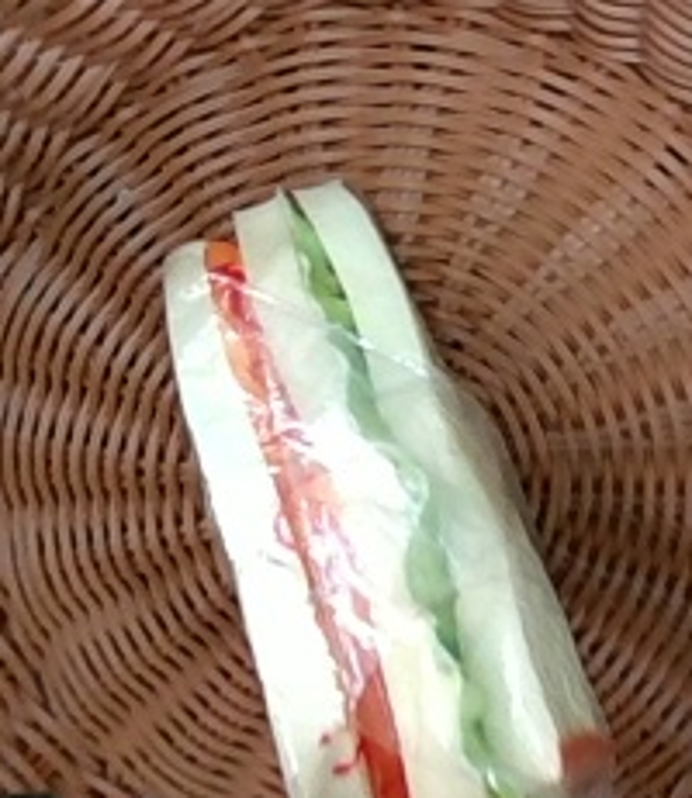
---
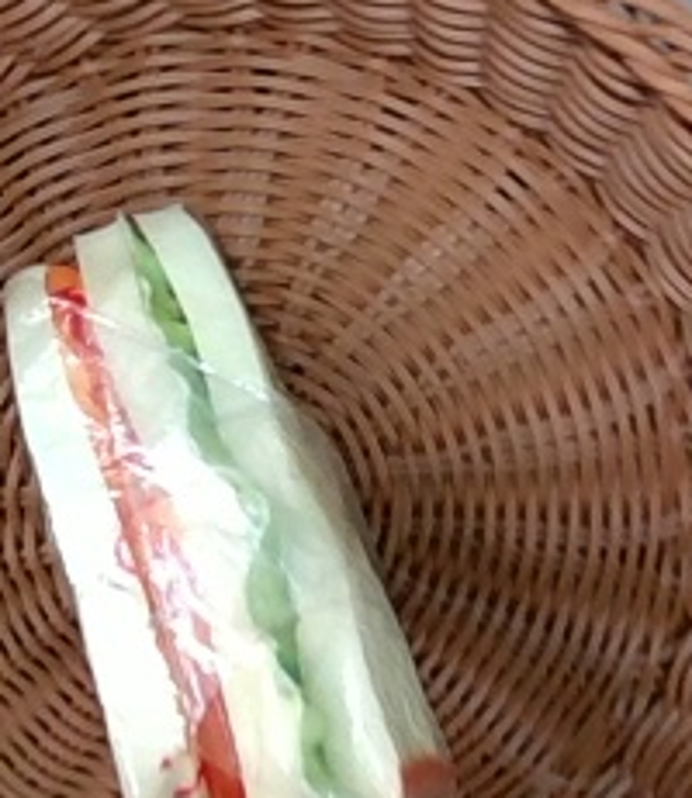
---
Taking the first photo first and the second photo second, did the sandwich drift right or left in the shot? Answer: Left.
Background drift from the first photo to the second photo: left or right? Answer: Left.
